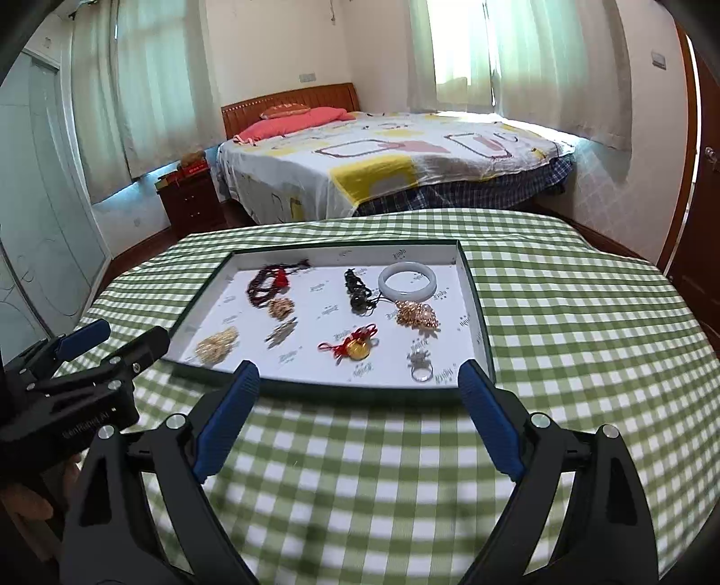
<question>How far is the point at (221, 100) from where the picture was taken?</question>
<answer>177.6 cm.</answer>
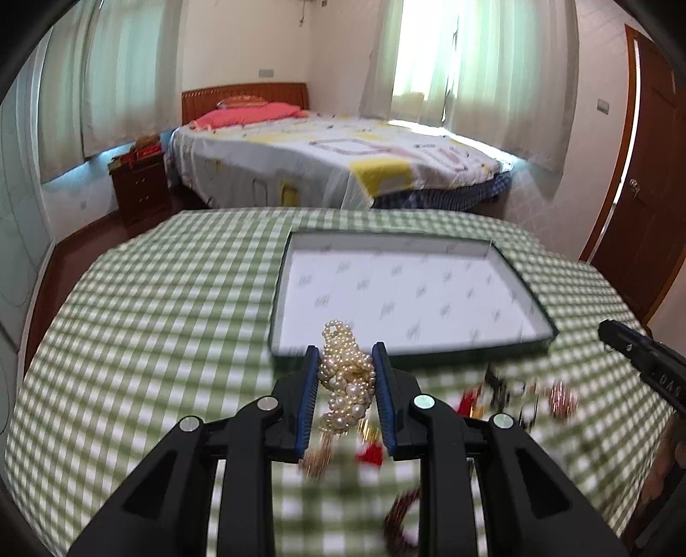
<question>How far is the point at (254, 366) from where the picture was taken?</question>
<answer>23.1 cm.</answer>
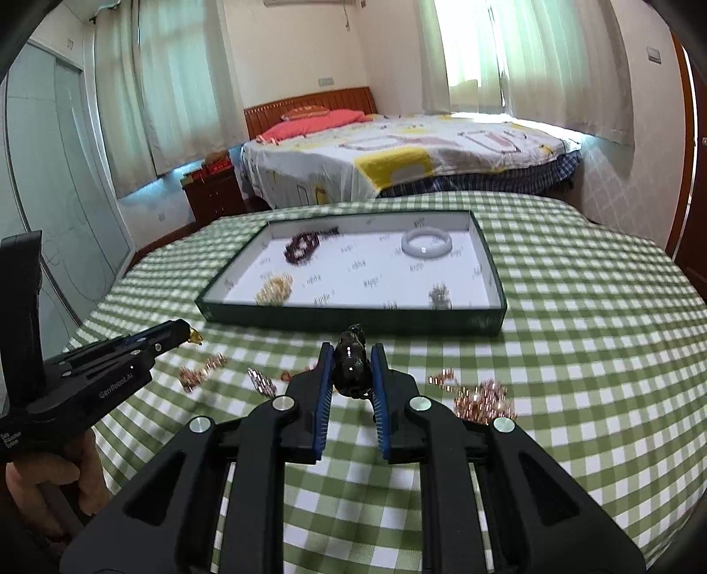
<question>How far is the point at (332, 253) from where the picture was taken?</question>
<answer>38.0 cm.</answer>
